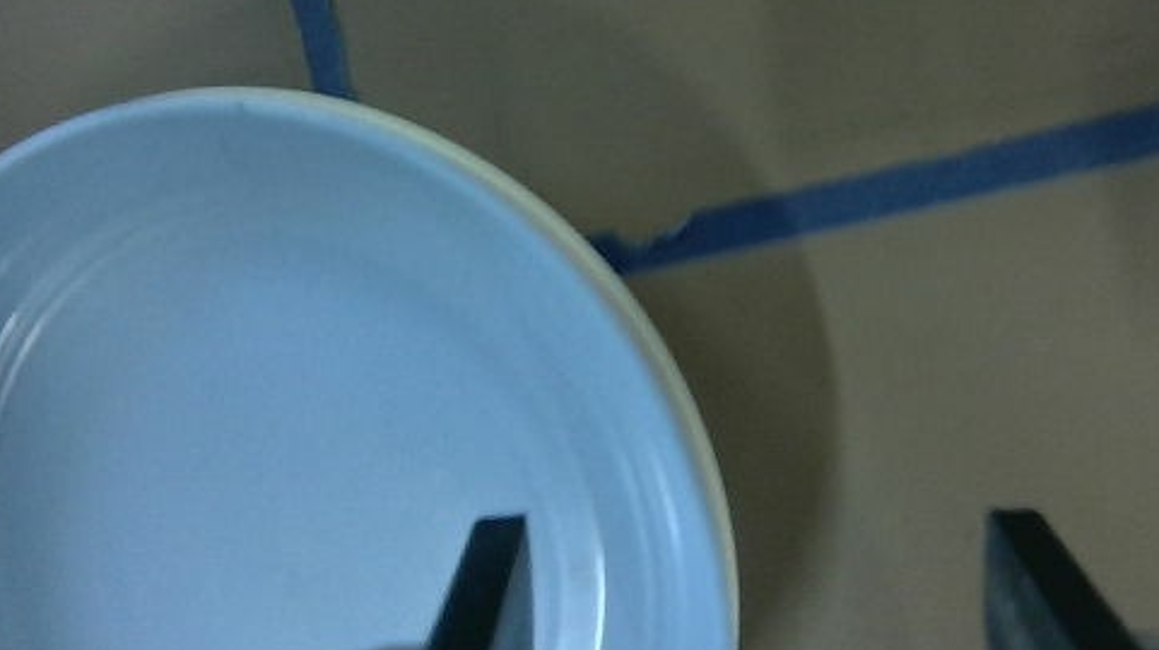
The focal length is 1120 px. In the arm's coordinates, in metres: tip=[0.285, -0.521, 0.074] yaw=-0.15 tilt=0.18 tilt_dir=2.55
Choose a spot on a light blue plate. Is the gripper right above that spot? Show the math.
Light blue plate: pixel (237, 343)
Where the gripper would land: (790, 422)
Offset right in the picture ≈ -0.123 m
Offset up in the picture ≈ 0.017 m
Picture right, in the arm's axes = (cos(yaw), sin(yaw)) = (cos(-0.15), sin(-0.15)) = (0.989, -0.149)
Picture up, in the arm's axes = (-sin(yaw), cos(yaw)) = (0.149, 0.989)
Move = offset right × picture right + offset up × picture up = -0.123 × (0.989, -0.149) + 0.017 × (0.149, 0.989) = (-0.119, 0.035) m
Target = tip + move = (0.285, -0.521) + (-0.119, 0.035) = (0.166, -0.486) m
Distance to move = √((-0.119)² + 0.035²) = 0.124 m
Lined up (within 0.02 m)? 0.124 ≥ 0.02, so no
